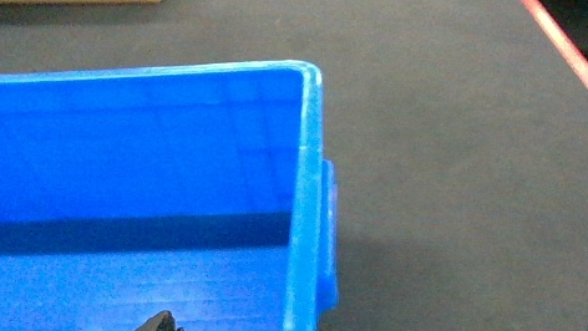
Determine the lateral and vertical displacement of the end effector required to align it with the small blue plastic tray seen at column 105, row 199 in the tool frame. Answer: The sideways and vertical offset from the gripper's axis to the small blue plastic tray seen at column 105, row 199 is 24.3 cm left and 15.8 cm down.
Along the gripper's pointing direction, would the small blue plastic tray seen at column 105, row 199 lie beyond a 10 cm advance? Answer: yes
